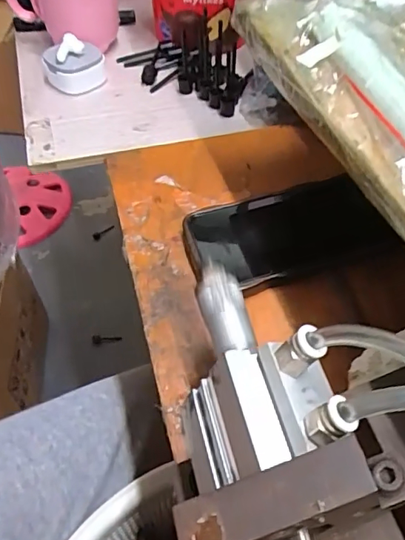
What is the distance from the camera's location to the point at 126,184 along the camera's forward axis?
41.5cm

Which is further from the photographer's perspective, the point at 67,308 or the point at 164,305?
the point at 67,308

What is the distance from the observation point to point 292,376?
0.689 ft

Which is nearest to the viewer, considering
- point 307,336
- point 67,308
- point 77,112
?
point 307,336

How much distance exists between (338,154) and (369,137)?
1.8 cm

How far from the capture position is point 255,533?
170 mm

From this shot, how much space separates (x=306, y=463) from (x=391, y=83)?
18.5 cm

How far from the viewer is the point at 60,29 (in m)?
0.529

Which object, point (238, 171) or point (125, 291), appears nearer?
point (238, 171)

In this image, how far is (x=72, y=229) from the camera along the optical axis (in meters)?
1.328

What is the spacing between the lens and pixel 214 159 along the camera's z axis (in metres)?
0.427

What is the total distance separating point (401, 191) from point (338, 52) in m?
0.106

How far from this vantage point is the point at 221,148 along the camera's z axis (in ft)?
1.439

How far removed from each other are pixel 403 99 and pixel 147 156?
0.832ft

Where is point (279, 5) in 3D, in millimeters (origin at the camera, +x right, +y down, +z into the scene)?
(51, -175, 317)

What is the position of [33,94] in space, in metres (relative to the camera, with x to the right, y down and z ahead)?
(-0.164, -0.172, 0.489)

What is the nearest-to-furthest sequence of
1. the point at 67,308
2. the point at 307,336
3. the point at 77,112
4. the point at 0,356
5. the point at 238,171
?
the point at 307,336, the point at 238,171, the point at 77,112, the point at 0,356, the point at 67,308

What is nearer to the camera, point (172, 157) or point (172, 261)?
point (172, 261)

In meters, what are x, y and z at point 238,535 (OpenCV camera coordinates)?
(0.013, 0.089, 0.170)

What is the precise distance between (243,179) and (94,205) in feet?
3.551

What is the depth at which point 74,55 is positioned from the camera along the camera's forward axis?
48.2 cm

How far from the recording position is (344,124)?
24.7 cm

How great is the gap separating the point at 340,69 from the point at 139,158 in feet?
0.713
